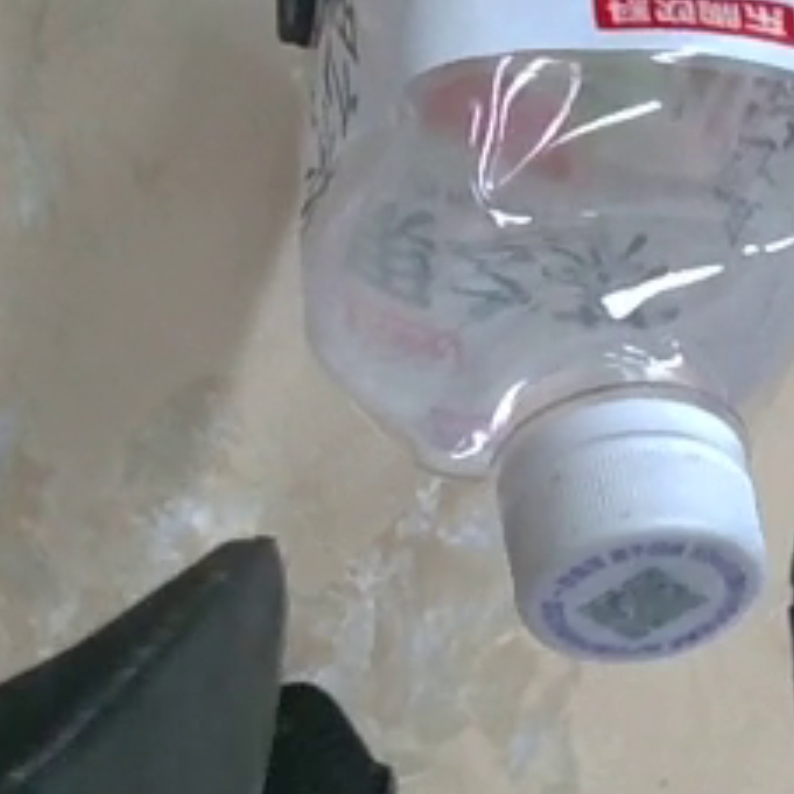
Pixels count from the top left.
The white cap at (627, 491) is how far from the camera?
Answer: about 0.15 m
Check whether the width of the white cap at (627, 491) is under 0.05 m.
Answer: yes
